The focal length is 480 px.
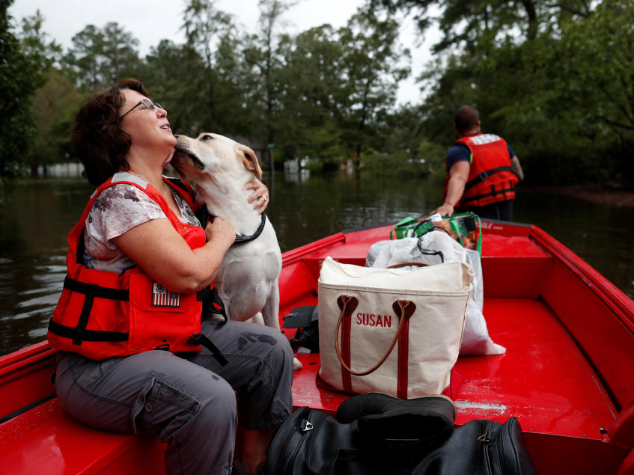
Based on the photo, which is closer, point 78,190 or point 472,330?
point 472,330

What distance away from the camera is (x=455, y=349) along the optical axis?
74.4 inches

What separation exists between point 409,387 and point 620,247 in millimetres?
8808

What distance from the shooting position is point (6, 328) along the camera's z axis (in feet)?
15.2

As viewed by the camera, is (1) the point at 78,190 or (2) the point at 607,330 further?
(1) the point at 78,190

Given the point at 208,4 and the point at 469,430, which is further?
the point at 208,4

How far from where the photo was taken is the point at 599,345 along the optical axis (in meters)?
2.25

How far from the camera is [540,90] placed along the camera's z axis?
52.6ft

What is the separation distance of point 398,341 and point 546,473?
0.65m

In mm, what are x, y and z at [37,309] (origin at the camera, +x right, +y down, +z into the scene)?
(-3040, 780, 5145)

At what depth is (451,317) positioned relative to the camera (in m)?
1.82

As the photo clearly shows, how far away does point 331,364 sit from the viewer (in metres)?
1.99

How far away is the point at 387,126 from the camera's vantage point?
4002cm

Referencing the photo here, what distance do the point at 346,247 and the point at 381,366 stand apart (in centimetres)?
220

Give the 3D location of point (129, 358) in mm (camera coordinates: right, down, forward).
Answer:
(-548, 355, 1391)

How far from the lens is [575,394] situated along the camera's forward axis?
2016 mm

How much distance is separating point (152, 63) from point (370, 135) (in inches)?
1576

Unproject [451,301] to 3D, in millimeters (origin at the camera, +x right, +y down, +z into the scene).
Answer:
(507, 242, 1805)

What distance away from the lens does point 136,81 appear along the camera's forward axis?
68.1 inches

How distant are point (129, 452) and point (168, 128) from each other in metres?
1.07

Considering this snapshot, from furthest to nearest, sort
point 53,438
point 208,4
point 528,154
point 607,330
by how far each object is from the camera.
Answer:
point 208,4
point 528,154
point 607,330
point 53,438

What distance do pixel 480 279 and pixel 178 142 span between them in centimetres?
169

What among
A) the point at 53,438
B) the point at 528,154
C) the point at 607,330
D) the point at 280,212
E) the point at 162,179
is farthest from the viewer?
the point at 528,154
